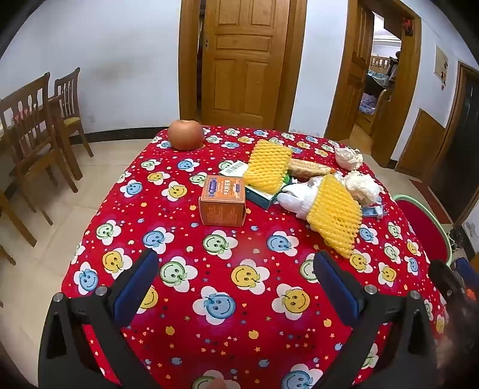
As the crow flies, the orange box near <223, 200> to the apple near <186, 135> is 20.8 cm.
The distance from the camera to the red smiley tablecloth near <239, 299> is 15.5 cm.
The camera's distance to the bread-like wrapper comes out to 27.9 cm.
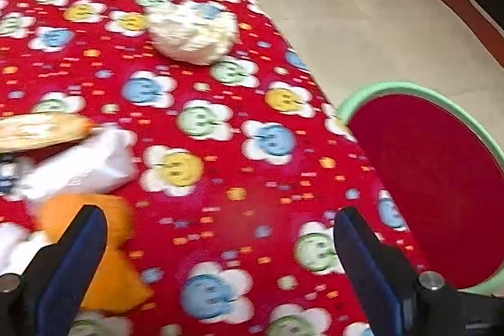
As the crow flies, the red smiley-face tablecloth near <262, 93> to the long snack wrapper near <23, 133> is 18.1 cm.
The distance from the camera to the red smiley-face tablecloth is 28.5 cm.
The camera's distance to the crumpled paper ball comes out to 25.9 cm.
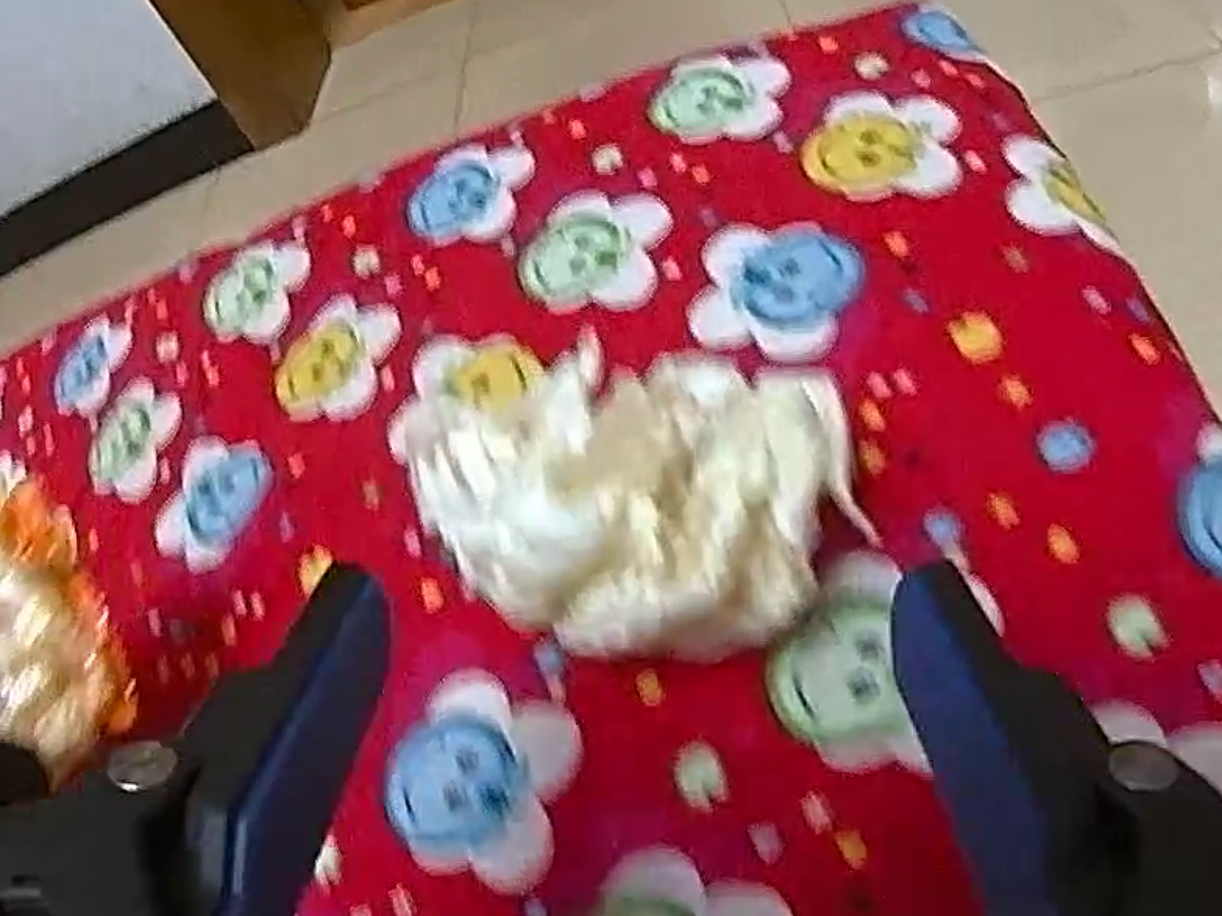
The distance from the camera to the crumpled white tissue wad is 13.3 cm.
